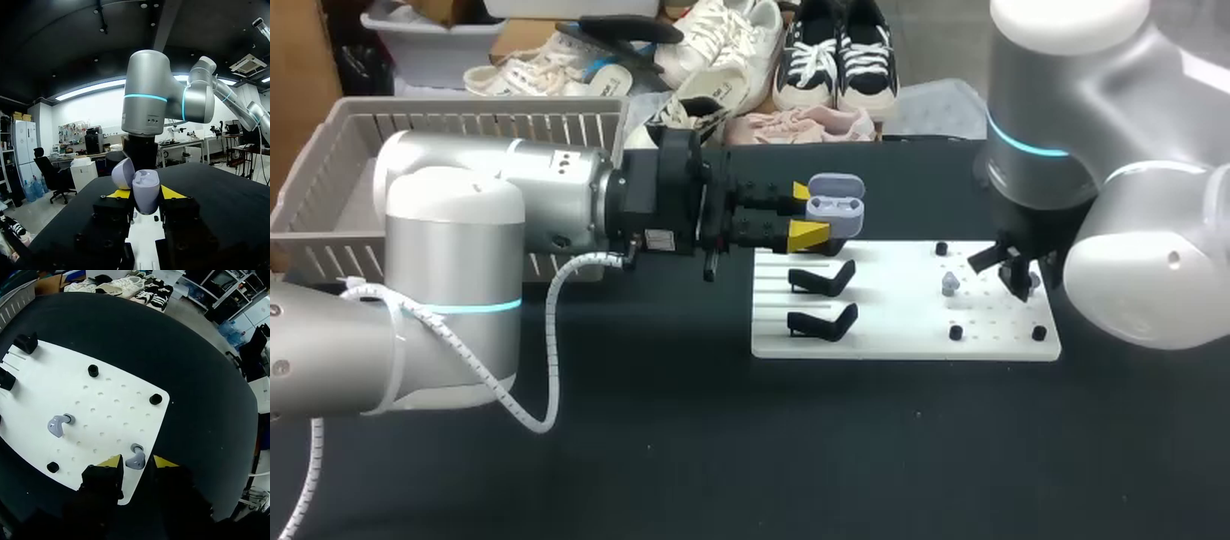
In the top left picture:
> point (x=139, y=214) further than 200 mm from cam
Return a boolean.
True
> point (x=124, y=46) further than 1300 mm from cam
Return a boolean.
True
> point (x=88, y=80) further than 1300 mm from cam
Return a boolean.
True
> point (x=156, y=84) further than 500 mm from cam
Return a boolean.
False
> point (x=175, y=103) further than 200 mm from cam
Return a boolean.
True
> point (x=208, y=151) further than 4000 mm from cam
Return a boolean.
False
